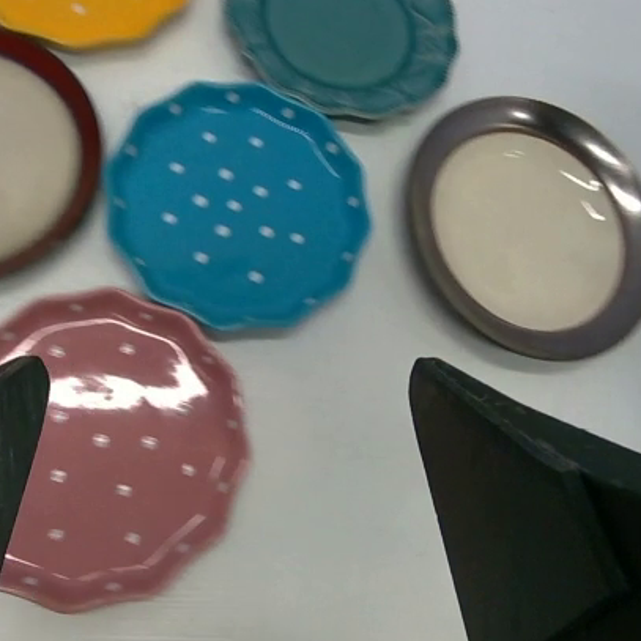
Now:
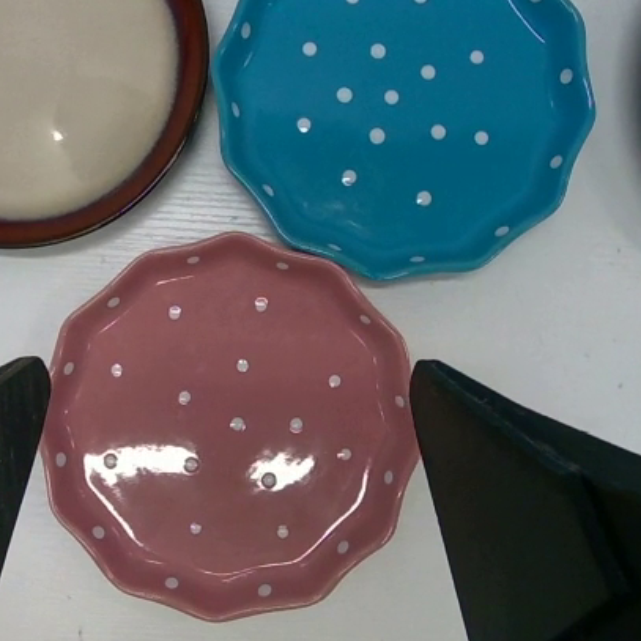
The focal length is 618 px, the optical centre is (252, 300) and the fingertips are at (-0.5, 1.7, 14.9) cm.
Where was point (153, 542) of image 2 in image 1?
[16, 545]
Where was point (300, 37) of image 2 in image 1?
[170, 159]
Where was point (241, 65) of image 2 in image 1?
[127, 173]
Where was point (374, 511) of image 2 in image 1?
[210, 517]
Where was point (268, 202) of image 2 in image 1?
[140, 270]
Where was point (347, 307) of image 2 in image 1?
[194, 349]
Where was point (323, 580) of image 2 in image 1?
[165, 576]
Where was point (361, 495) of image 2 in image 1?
[199, 504]
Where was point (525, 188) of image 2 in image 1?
[326, 273]
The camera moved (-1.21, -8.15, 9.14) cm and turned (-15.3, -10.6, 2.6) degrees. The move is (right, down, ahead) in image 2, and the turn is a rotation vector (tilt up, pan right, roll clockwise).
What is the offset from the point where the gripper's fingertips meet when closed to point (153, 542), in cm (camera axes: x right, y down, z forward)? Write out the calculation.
In image 1: (16, 545)
Lens distortion: small
With the camera's turn undone = (16, 545) rotated by (15.3, 10.6, -2.6) degrees = (157, 368)
Parallax in y = 368 - 542 = -174 px
Pixels from centre = 368 - 300 = 68 px
Depth = (focal length × move down - pixels from centre × move ahead) / parallax = (618 × (-8.15) - 68 × 9.14) / (-174) = (-5036.7 - 621.52) / (-174) = -5658.22 / (-174) = 32.5 cm
Right of the camera = (x - centre x) × depth / focal length = (153 - 252) × 32.5 / 618 = -5.2 cm
Down from the camera = (y - centre y) × depth / focal length = (542 - 300) × 32.5 / 618 = 12.7 cm
Offset = (right, down, depth) - fingertips = (-5.2, 12.7, 32.5) - (-0.5, 1.7, 14.9) = (-4.7, 11.0, 17.6) cm
Between the fingers? no
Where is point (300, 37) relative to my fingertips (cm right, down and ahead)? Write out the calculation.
In image 1: (170, 159)
Lens distortion: small
With the camera's turn undone = (170, 159) rotated by (15.3, 10.6, -2.6) degrees = (272, -27)
Parallax in y = -27 - 37 = -64 px
Pixels from centre = -27 - 300 = -327 px
Depth = (focal length × move down - pixels from centre × move ahead) / parallax = (618 × (-8.15) - (-327) × 9.14) / (-64) = (-5036.7 - (-2988.78)) / (-64) = -2047.92 / (-64) = 32.0 cm
Right of the camera = (x - centre x) × depth / focal length = (300 - 252) × 32.0 / 618 = 2.5 cm
Down from the camera = (y - centre y) × depth / focal length = (37 - 300) × 32.0 / 618 = -13.6 cm
Offset = (right, down, depth) - fingertips = (2.5, -13.6, 32.0) - (-0.5, 1.7, 14.9) = (3.0, -15.3, 17.1) cm
Between the fingers? no
